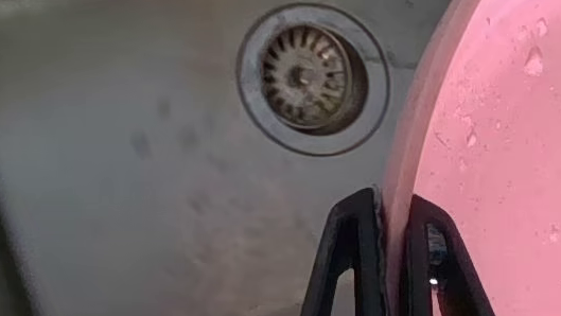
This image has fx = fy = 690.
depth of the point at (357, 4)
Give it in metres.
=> 0.560 metres from the camera.
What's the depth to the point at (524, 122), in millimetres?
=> I'd say 159 millimetres.
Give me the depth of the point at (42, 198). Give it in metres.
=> It's roughly 0.462 metres from the lens.
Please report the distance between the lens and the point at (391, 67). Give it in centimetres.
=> Around 55.3 centimetres.
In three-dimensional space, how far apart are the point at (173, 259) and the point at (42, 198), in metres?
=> It comes to 0.093 metres.
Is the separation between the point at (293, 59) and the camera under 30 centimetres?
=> No.
